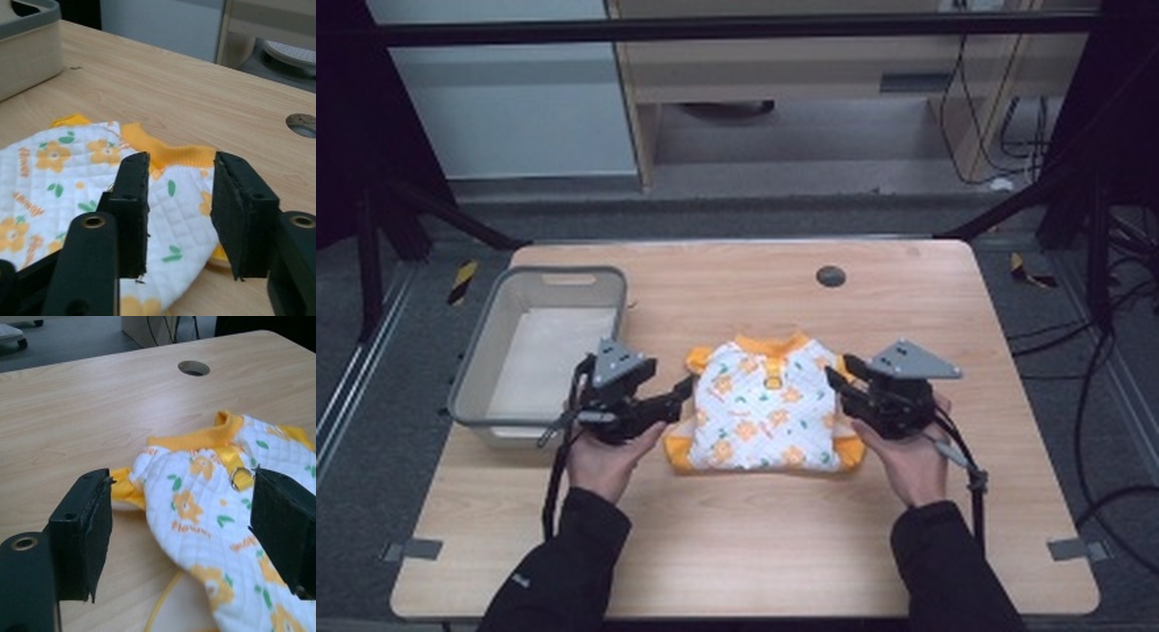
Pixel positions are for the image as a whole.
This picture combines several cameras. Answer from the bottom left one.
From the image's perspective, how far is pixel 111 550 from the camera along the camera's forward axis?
8.61 inches

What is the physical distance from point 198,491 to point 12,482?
16.5 cm

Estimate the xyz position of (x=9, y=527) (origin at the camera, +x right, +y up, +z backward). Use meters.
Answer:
(-0.118, -0.042, -0.224)

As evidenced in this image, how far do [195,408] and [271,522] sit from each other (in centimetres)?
29.1

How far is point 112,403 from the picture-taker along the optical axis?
352 mm

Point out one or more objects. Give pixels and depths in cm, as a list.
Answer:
- garment (216, 514): 22.8 cm

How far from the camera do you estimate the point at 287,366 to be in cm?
46.9

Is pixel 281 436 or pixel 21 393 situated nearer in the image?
pixel 281 436

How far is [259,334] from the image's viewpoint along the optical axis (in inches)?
21.68

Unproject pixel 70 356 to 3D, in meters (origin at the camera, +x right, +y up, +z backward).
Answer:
(-0.472, 0.634, -1.524)

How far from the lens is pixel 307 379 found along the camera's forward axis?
44.2cm

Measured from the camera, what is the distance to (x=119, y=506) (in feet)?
0.784

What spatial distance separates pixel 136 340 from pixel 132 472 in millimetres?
1669

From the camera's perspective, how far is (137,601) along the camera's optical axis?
196 millimetres

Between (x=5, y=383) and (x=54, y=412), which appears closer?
(x=54, y=412)

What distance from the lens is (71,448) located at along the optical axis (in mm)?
291

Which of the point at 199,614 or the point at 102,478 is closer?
the point at 102,478

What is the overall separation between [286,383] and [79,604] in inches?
15.98
